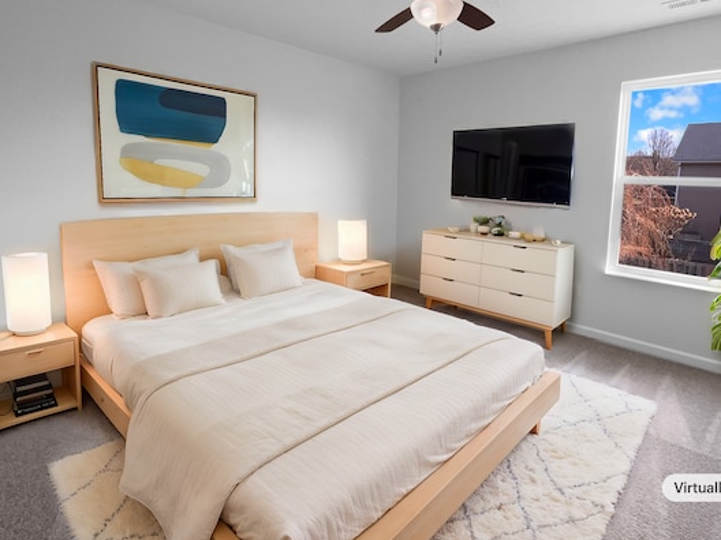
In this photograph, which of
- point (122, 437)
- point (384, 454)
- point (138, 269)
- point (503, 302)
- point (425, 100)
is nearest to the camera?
point (384, 454)

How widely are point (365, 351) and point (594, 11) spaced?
2.80 m

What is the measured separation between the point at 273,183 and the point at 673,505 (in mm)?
3522

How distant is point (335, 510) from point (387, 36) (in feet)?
11.4

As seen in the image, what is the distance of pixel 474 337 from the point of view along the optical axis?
252 cm

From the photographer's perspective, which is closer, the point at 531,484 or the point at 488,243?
the point at 531,484

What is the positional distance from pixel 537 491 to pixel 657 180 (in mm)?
2742

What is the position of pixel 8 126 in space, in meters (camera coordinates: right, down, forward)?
(-2.05, -0.85, 2.64)

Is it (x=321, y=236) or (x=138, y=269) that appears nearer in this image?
(x=138, y=269)

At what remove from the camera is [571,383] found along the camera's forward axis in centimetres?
307

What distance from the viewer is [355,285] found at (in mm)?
4216

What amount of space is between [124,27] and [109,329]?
2008 millimetres

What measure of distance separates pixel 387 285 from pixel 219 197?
6.14 ft

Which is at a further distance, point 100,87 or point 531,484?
point 100,87

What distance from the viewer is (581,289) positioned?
390cm

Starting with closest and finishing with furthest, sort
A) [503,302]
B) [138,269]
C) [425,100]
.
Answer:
[138,269] < [503,302] < [425,100]

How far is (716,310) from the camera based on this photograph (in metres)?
3.08

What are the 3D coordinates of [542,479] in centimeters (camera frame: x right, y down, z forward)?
(89, 101, 212)

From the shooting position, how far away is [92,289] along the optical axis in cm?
302

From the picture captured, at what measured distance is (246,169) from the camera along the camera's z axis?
375 cm

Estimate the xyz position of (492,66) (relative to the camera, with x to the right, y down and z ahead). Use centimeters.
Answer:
(131, -203, 421)

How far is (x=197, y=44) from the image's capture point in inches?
131

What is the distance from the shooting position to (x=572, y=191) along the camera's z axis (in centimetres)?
383
